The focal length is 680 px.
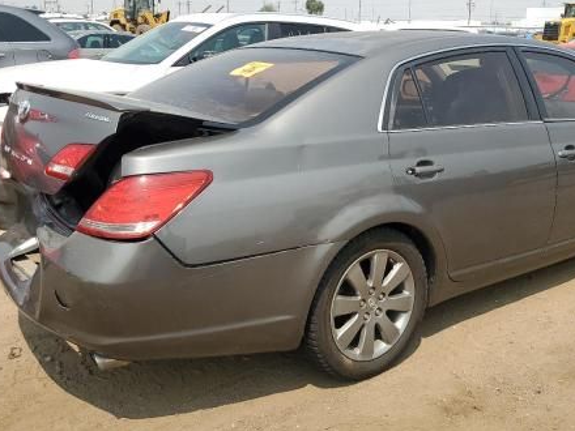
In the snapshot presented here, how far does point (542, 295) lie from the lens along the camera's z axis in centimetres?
405

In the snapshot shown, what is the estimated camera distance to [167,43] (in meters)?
6.83

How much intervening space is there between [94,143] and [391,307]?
1475 mm

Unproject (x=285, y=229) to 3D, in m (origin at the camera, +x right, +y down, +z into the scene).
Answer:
(-0.01, 0.05, 2.67)

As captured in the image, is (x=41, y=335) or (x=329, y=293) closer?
(x=329, y=293)

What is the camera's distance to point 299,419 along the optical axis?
2830mm

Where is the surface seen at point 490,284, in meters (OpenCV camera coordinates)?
(1.09, 0.37, 3.63)

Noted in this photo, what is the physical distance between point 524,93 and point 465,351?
56.8 inches

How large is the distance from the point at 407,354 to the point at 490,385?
0.45 metres

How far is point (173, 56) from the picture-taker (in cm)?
652

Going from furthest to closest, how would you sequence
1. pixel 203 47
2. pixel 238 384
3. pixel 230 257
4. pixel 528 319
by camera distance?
pixel 203 47, pixel 528 319, pixel 238 384, pixel 230 257

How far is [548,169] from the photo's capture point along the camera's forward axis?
360 cm

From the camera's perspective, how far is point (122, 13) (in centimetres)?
3250

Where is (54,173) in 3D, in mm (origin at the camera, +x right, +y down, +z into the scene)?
(-930, -172, 2811)

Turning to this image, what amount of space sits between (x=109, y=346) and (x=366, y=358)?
114cm

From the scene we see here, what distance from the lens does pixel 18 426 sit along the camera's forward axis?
2.82 meters

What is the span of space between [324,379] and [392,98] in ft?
4.33

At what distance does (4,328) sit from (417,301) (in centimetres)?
211

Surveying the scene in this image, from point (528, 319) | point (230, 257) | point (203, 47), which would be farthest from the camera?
point (203, 47)

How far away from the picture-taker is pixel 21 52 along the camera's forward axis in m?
8.53

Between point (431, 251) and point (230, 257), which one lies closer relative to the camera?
point (230, 257)

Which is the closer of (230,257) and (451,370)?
(230,257)

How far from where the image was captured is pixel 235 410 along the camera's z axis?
114 inches
